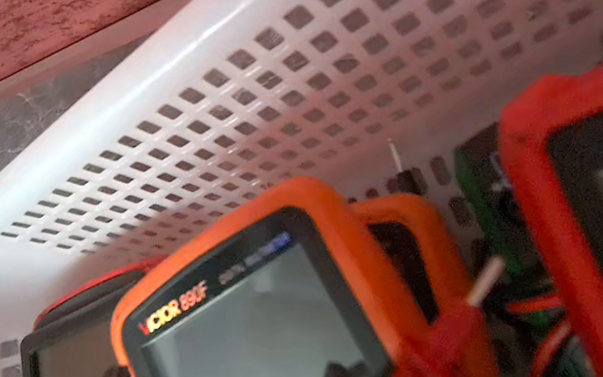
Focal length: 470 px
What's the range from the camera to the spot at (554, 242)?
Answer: I'd estimate 0.097 m.
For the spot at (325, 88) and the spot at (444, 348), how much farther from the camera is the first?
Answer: Close to 0.039 m.
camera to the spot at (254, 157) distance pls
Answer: It's about 0.185 m away.
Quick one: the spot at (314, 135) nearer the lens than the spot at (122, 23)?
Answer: Yes.
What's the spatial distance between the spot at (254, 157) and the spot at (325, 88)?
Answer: Close to 0.043 m.
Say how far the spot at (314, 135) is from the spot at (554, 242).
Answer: Best guess: 0.097 m.
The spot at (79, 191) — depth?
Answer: Approximately 0.176 m.
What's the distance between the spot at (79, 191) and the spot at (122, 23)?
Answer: The distance is about 0.179 m.
